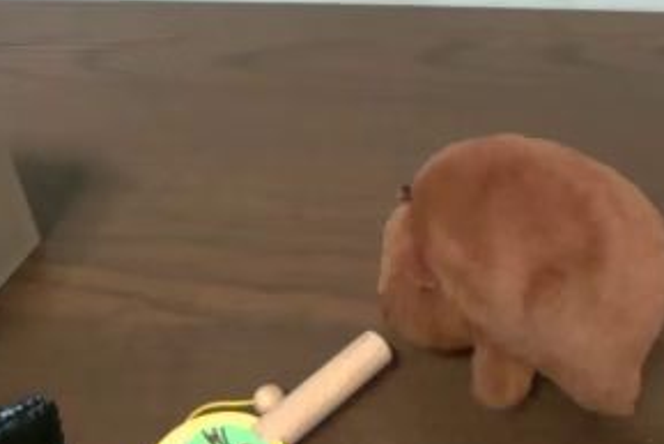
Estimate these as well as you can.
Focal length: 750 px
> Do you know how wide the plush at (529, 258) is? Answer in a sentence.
From the image, the width of the plush at (529, 258) is estimated at 0.105 m.
